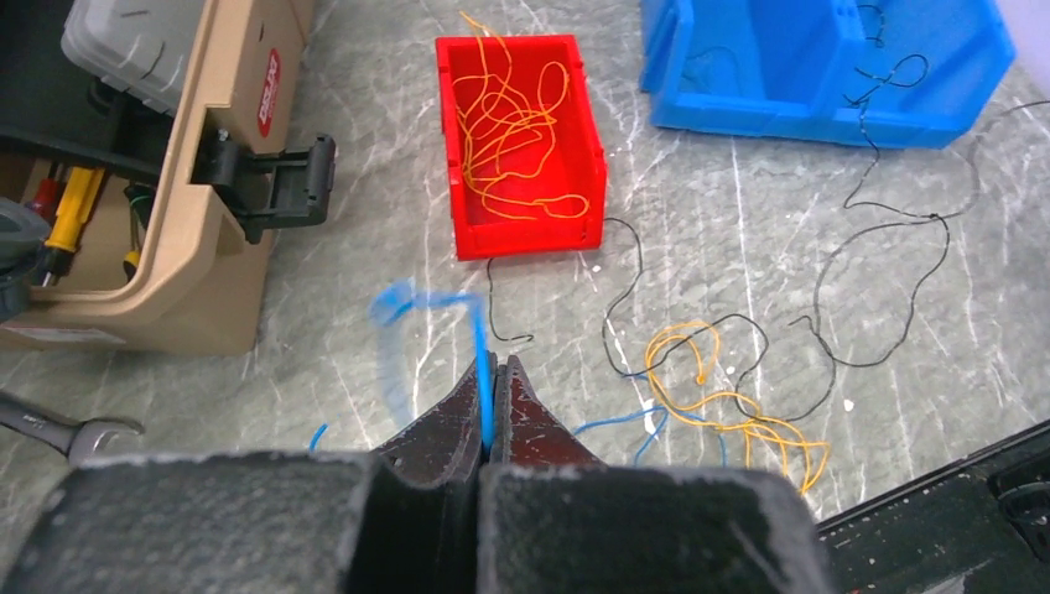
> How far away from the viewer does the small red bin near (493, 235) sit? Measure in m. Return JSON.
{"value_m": 0.42}
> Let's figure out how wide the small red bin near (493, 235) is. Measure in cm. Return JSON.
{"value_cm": 12}
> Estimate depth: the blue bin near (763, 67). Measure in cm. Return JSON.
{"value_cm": 56}
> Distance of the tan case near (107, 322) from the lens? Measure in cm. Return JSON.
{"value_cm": 25}
